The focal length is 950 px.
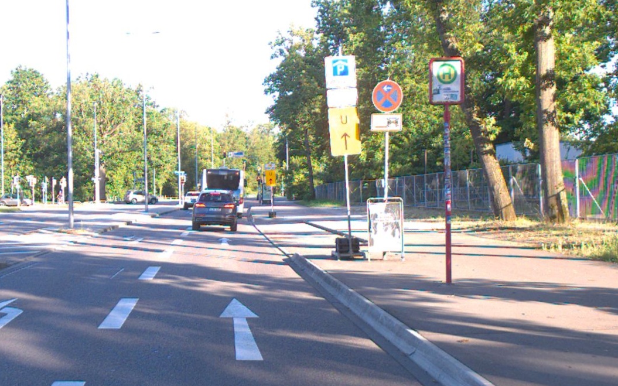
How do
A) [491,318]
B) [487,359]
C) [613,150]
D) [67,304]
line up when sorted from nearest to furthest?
[487,359] → [491,318] → [67,304] → [613,150]

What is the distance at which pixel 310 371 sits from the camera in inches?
312

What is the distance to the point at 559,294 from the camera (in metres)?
11.8

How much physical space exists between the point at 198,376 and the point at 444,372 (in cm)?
201

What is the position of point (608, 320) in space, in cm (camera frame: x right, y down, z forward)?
(293, 120, 963)

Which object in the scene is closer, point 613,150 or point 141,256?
point 141,256

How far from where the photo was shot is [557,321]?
9.60 meters

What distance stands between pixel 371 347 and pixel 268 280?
6645mm

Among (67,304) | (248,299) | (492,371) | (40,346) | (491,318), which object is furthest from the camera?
(248,299)

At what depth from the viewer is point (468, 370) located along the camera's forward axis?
7.47m

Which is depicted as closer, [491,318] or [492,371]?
[492,371]

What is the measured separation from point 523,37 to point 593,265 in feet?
41.0

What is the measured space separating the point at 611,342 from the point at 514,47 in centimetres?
1933

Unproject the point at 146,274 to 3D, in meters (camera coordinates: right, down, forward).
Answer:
(-2.88, 1.38, 16.59)

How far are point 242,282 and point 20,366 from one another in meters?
7.83

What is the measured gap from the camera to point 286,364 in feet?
26.8

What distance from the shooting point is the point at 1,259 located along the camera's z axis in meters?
19.7

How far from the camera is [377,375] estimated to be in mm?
7710

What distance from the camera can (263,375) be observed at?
767 centimetres

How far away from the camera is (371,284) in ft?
44.0

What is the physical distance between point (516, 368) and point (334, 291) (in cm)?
711

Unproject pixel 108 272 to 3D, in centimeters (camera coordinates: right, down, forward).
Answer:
(-365, 138, 1701)

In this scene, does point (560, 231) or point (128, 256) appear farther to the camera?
point (560, 231)
